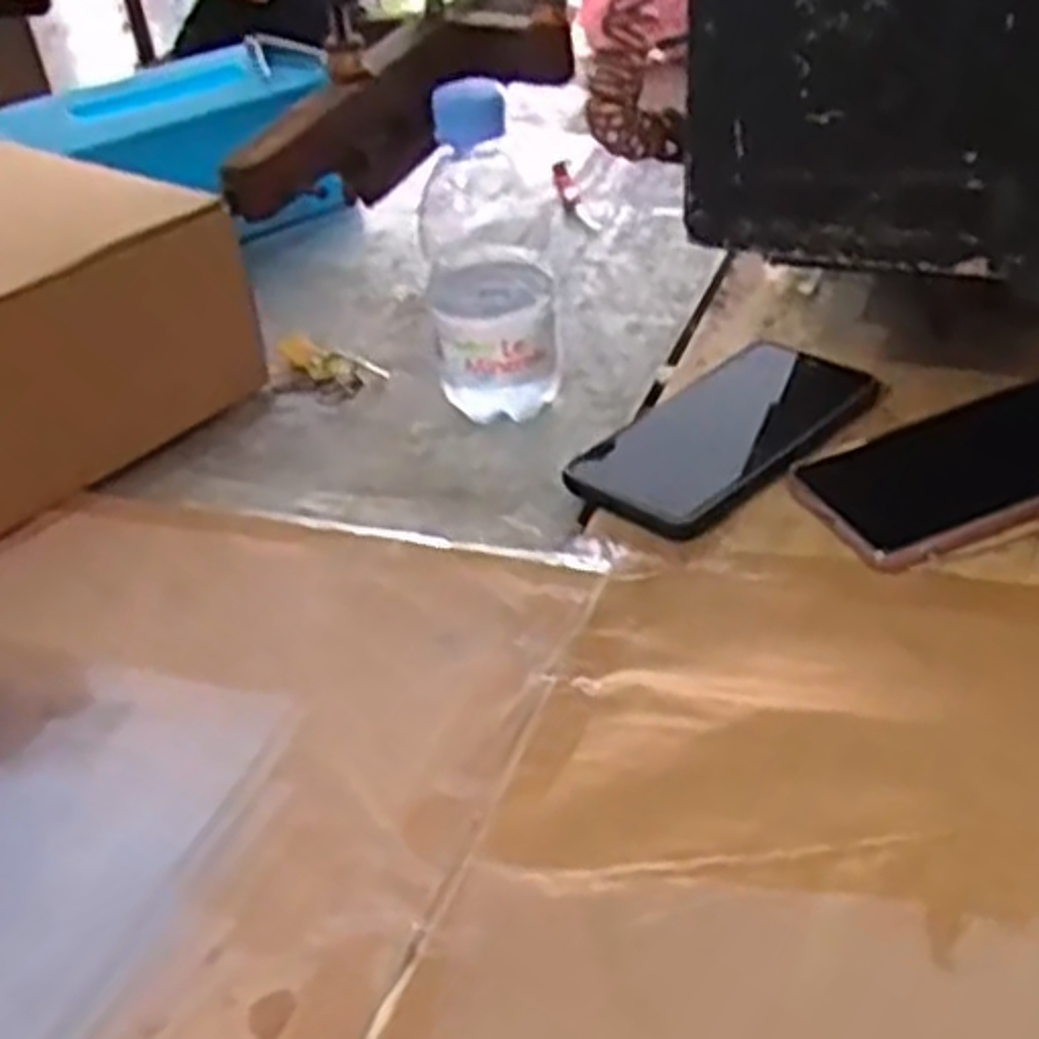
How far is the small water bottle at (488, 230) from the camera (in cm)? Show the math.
Endpoints: (469, 78), (503, 417)
Actual size ≈ 16.7 cm
Size in the image = √((503 - 469)² + (417 - 78)²) = 341 px
Focal length ≈ 1230 px
Depth = focal length · actual size / size in the image = 1230 · 16.7 / 341 = 60.2 cm
